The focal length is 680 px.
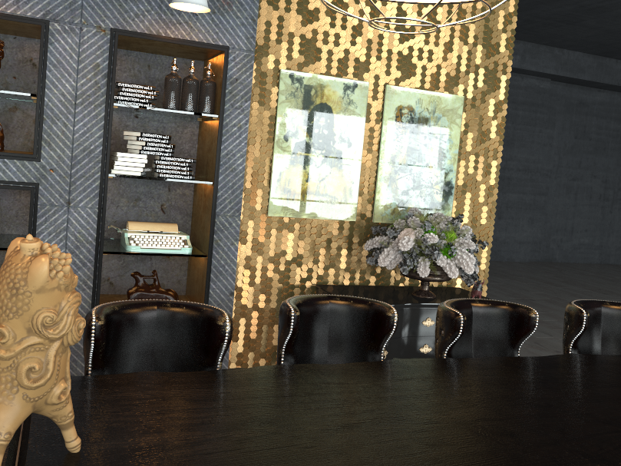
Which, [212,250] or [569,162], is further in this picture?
[569,162]

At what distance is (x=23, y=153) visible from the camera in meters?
4.12

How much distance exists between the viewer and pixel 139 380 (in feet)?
7.14

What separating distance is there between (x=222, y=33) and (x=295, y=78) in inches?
27.0

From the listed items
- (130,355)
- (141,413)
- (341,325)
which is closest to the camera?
(141,413)

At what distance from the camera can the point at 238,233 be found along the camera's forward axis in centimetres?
471

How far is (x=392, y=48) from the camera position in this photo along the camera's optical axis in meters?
5.22

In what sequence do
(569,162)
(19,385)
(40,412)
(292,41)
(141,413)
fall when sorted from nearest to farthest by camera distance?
1. (19,385)
2. (40,412)
3. (141,413)
4. (292,41)
5. (569,162)

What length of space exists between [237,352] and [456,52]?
2922 millimetres

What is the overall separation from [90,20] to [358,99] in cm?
198

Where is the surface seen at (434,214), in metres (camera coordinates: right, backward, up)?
(0.93, -5.07, 0.14)

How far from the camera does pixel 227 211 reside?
15.3 ft

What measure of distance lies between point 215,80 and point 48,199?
1337 millimetres

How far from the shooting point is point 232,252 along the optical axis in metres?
4.71

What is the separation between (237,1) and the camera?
4.50 metres

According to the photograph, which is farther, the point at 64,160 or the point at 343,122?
the point at 343,122

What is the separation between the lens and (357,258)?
211 inches

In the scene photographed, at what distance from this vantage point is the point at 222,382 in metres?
2.22

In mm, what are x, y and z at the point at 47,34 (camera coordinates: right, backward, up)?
(-1585, -4124, 1198)

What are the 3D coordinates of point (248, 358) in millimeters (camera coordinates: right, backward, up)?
(-462, -5130, -932)

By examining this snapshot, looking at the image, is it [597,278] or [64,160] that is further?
[597,278]

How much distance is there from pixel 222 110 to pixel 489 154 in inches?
94.3

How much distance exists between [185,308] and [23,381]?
41.8 inches
